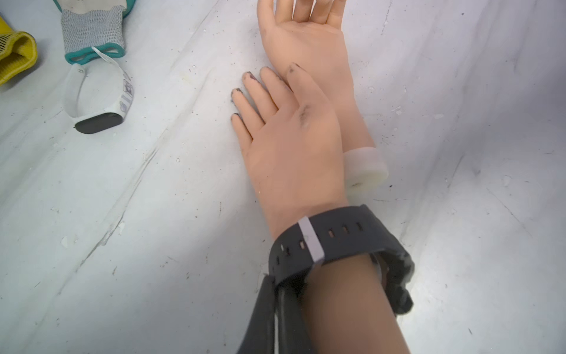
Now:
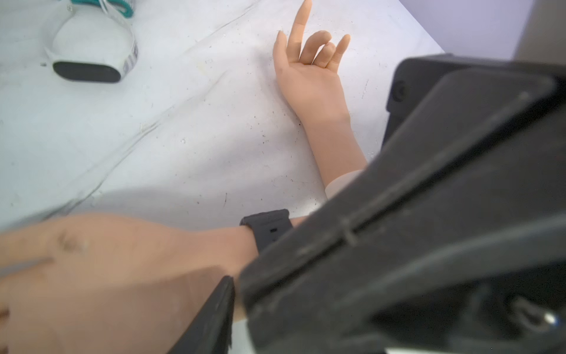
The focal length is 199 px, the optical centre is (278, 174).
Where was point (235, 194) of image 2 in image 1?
[229, 201]
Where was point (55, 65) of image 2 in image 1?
[75, 126]
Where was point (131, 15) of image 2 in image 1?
[123, 53]
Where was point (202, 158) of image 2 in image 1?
[196, 172]
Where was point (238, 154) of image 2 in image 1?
[229, 158]
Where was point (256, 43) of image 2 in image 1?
[238, 23]
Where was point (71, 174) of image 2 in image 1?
[103, 211]
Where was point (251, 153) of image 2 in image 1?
[241, 154]
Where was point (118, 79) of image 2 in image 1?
[122, 119]
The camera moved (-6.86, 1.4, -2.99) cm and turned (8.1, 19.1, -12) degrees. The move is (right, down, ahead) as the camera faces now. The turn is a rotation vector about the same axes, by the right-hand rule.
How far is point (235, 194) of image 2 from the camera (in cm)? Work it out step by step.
In image 1: (229, 201)
Lens distortion: small
With the camera's turn undone = (229, 201) rotated by (-8.1, -19.1, 12) degrees = (138, 216)
Disparity in x = 138 - 235 = -97 px
Pixels from centre = 138 - 278 = -140 px
Depth = (focal length * move right - pixels from centre * move ahead) / disparity = (199 * (-6.86) - (-140) * (-2.99)) / (-97) = (-1365.14 - 418.6) / (-97) = -1783.74 / (-97) = 18.4 cm
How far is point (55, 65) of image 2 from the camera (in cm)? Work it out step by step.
In image 1: (75, 126)
Lens distortion: small, but non-square pixels can throw off triangulation
Depth by eye: about 16.6 cm
